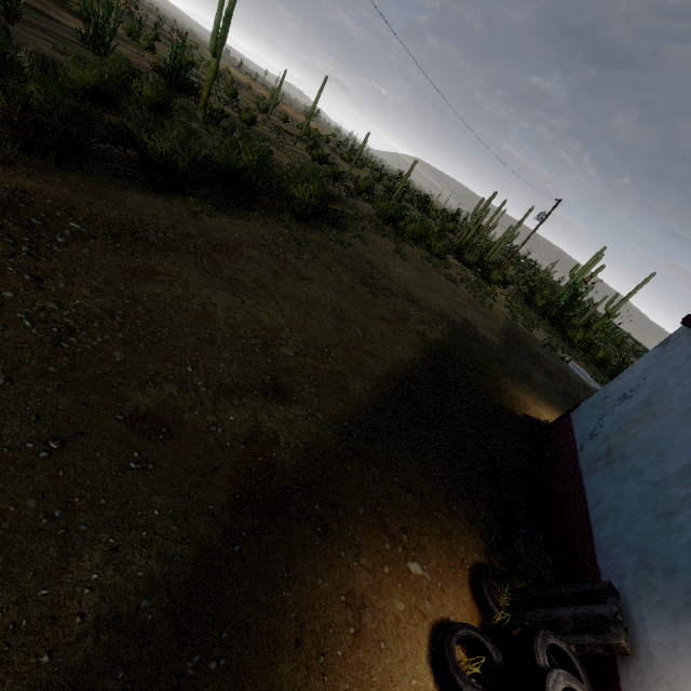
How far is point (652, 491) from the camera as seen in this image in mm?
4984

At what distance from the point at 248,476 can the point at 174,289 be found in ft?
12.1

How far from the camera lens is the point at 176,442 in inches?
154

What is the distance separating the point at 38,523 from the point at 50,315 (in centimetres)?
264

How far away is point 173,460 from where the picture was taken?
3729 mm

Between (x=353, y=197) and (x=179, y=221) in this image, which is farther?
(x=353, y=197)

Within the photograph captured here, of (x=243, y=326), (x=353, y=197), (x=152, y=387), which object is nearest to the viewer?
(x=152, y=387)

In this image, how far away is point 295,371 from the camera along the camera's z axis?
598cm

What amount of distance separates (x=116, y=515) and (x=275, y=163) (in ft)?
81.1

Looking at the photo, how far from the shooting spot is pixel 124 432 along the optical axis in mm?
3680

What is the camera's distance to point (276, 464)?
436 cm

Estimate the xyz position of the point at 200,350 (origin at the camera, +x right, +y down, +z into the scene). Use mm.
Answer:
(-2180, 73, 5188)

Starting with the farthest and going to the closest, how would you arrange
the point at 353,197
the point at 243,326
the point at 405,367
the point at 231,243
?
the point at 353,197
the point at 231,243
the point at 405,367
the point at 243,326

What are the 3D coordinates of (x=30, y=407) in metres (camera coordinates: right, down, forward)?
(-3.08, 0.61, 3.38)

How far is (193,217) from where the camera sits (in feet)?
29.8

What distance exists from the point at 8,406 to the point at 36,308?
5.15ft

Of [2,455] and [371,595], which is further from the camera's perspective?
[371,595]

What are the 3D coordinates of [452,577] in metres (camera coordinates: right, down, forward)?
(1.39, 2.99, 4.46)

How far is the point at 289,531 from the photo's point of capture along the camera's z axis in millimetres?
3787

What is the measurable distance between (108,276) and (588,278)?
122 feet

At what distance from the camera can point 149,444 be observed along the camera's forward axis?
3.73 meters

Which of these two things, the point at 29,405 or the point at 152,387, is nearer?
the point at 29,405

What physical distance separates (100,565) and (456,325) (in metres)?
12.8
